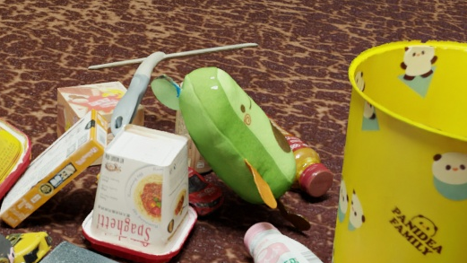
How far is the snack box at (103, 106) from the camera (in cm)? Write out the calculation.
Edges: (57, 117), (143, 106)
True size ≈ 11.7 cm
Size in pixels = sqrt((143 - 57)^2 + (117 - 106)^2) = 87 px
Focal length ≈ 820 px
Depth = focal length * true size / size in pixels = 820 * 11.7 / 87 = 110.3 cm
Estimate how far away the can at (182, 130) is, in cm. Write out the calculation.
Edges: (179, 85), (209, 172)
True size ≈ 12.2 cm
Size in pixels = sqrt((209 - 179)^2 + (172 - 85)^2) = 92 px
Depth = focal length * true size / size in pixels = 820 * 12.2 / 92 = 108.7 cm
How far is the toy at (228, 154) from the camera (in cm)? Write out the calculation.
Edges: (185, 76), (309, 227)
True size ≈ 22.5 cm
Size in pixels = sqrt((309 - 185)^2 + (227 - 76)^2) = 195 px
Depth = focal length * true size / size in pixels = 820 * 22.5 / 195 = 94.6 cm
